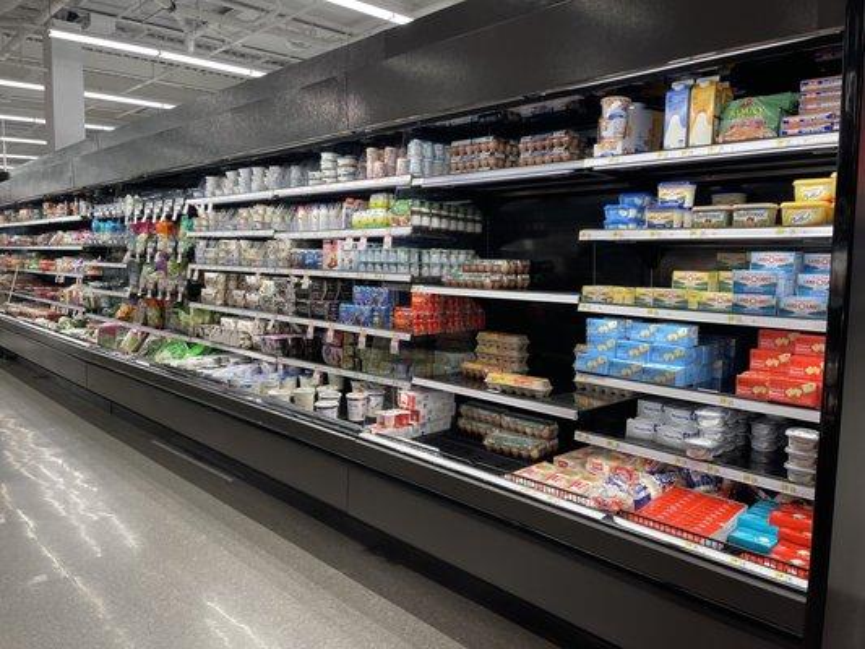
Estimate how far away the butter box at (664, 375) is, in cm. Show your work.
Endpoints: (642, 372), (693, 378)
Actual size ≈ 18.7 cm
Size in pixels = sqrt((693 - 642)^2 + (378 - 372)^2) = 51 px
Focal length ≈ 660 px
Distance from the camera = focal length * actual size / size in pixels = 660 * 18.7 / 51 = 242.0 cm
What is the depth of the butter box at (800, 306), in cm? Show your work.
Endpoints: (779, 305), (827, 308)
Actual size ≈ 15.2 cm
Size in pixels = sqrt((827 - 779)^2 + (308 - 305)^2) = 48 px
Distance from the camera = focal length * actual size / size in pixels = 660 * 15.2 / 48 = 209.0 cm
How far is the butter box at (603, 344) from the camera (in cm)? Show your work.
Endpoints: (586, 342), (617, 347)
Actual size ≈ 12.5 cm
Size in pixels = sqrt((617 - 586)^2 + (347 - 342)^2) = 31 px
Distance from the camera = focal length * actual size / size in pixels = 660 * 12.5 / 31 = 266.1 cm
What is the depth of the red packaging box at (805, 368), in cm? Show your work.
Endpoints: (787, 365), (823, 370)
Actual size ≈ 11.7 cm
Size in pixels = sqrt((823 - 787)^2 + (370 - 365)^2) = 36 px
Distance from the camera = focal length * actual size / size in pixels = 660 * 11.7 / 36 = 214.5 cm
